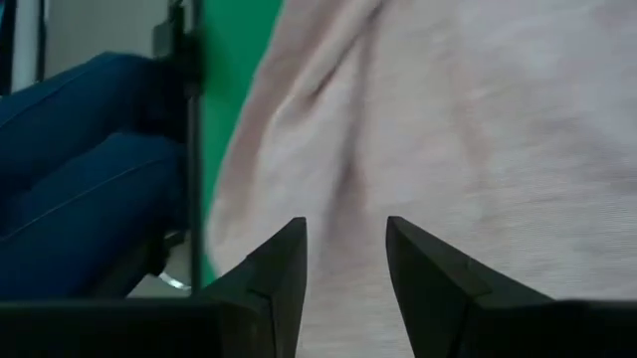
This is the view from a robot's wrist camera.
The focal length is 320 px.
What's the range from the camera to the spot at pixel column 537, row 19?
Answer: Roughly 0.202 meters.
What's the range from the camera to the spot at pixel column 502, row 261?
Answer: Roughly 0.195 meters.
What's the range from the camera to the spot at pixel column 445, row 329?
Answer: Roughly 0.072 meters.
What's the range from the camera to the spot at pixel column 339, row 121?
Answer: Roughly 0.255 meters.
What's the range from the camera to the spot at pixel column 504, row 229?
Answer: Roughly 0.197 meters.
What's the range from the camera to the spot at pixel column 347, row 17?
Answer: Roughly 0.253 meters.
